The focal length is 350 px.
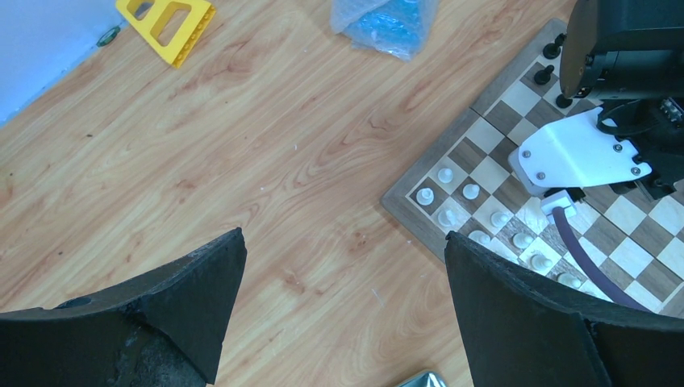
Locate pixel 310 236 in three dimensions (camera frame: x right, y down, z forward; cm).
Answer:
(-4.3, 4.6, 40.4)

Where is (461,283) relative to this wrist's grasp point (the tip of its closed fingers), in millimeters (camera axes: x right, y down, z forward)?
(43, 14, -22)

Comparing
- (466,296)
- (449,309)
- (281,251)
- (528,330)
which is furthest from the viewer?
(281,251)

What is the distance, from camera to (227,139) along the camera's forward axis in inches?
17.09

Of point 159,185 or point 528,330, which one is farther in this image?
point 159,185

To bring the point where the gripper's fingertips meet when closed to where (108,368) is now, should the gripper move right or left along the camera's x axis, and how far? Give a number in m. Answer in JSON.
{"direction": "left", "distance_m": 0.042}

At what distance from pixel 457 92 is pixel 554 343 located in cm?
38.1

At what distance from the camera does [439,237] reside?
0.363 metres

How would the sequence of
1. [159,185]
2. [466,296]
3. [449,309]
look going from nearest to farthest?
1. [466,296]
2. [449,309]
3. [159,185]

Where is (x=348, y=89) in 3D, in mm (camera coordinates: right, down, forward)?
(1, -131, 426)

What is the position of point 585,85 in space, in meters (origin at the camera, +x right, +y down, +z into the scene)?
(0.128, -0.060, 0.185)

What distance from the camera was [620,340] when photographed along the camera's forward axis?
5.5 centimetres

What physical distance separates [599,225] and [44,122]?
68.8 centimetres

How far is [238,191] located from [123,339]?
0.368m

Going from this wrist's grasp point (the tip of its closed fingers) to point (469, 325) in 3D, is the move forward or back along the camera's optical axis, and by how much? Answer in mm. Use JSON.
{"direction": "back", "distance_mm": 29}

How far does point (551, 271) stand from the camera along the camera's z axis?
345mm

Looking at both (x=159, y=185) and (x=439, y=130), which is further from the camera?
(x=159, y=185)

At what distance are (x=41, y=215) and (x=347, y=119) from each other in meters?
0.414

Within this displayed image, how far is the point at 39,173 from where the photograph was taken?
45.7 cm

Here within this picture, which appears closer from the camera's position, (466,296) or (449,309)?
(466,296)

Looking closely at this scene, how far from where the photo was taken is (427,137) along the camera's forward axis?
1.332 feet

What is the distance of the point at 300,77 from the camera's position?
0.436 m

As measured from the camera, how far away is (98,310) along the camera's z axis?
0.210 feet

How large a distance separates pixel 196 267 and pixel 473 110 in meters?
0.352

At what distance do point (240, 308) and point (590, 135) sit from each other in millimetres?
377

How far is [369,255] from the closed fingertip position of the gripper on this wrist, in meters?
0.250

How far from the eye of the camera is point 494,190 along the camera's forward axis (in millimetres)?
364
